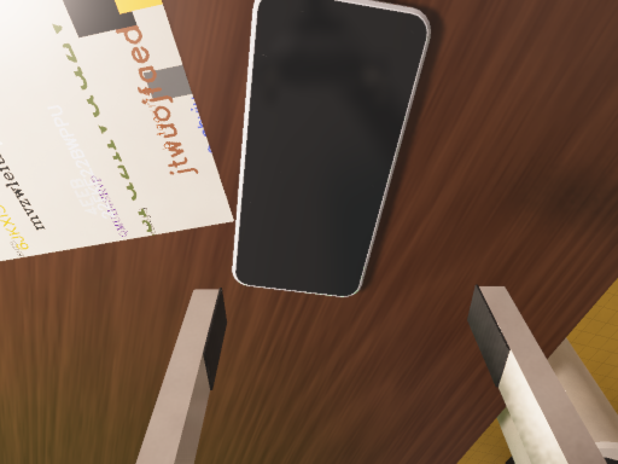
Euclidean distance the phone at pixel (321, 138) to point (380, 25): 5.4 centimeters
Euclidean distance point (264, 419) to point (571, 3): 31.4 centimeters
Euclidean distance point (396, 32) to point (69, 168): 17.0 centimeters
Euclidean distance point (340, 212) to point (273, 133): 5.4 centimeters
